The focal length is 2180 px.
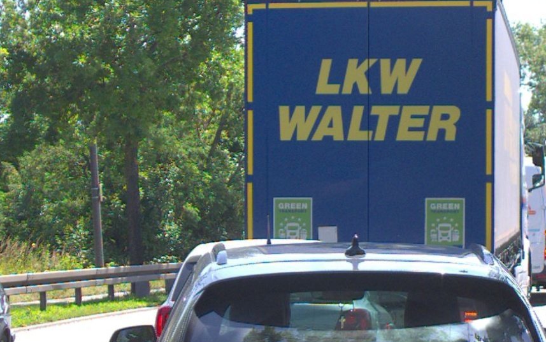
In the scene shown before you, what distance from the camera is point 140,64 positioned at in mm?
42555

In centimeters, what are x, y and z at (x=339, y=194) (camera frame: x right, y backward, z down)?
(68, -2236, 24)

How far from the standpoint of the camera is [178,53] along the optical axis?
44.3 meters

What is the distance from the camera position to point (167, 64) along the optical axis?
4200cm

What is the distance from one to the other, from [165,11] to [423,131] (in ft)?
66.0

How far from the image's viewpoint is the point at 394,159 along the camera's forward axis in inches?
877

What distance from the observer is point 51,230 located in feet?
194

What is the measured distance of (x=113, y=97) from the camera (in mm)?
42302

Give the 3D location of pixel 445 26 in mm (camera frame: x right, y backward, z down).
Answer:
(1740, -22230, -1449)

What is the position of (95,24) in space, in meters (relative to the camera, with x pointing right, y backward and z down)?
(-3.34, -41.23, -2.74)

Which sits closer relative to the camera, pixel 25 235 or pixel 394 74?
pixel 394 74

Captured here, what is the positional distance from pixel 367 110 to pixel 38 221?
34327 millimetres

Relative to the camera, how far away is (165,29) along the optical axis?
41482 millimetres

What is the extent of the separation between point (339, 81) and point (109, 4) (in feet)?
65.7

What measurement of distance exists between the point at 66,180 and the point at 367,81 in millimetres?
36946

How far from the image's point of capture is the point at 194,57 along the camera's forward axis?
44.0 m

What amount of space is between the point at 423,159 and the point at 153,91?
21.0 m

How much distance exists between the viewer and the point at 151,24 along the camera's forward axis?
4166 cm

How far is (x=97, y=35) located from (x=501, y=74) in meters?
19.9
